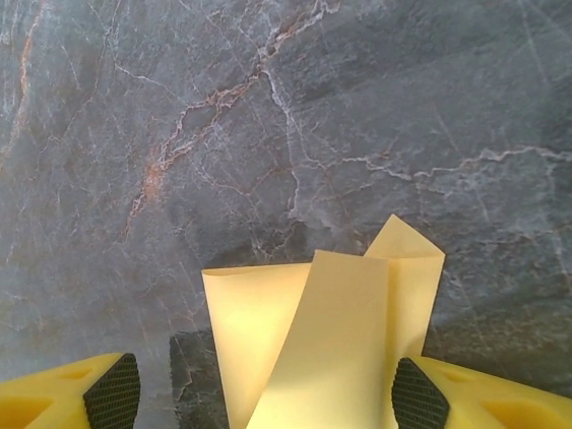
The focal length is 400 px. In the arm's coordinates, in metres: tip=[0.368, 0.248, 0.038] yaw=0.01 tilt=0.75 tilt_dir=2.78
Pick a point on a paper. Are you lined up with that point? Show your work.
Paper: at (313, 338)
Spot straight below the gripper: (281, 363)
Offset right in the picture ~ 0.007 m
Offset up in the picture ~ 0.008 m
Picture right, in the arm's axes = (cos(yaw), sin(yaw)) = (cos(0.01), sin(0.01)) = (1.000, 0.010)
Picture up, in the arm's axes = (-sin(yaw), cos(yaw)) = (-0.010, 1.000)
Move = offset right * picture right + offset up * picture up = 0.007 * (1.000, 0.010) + 0.008 * (-0.010, 1.000) = (0.007, 0.008) m
Goal = tip + move = (0.368, 0.248) + (0.007, 0.008) = (0.375, 0.256) m
Length of the move = sqrt(0.007**2 + 0.008**2) = 0.011 m
Lined up (within 0.02 m)? 0.011 < 0.02, so yes
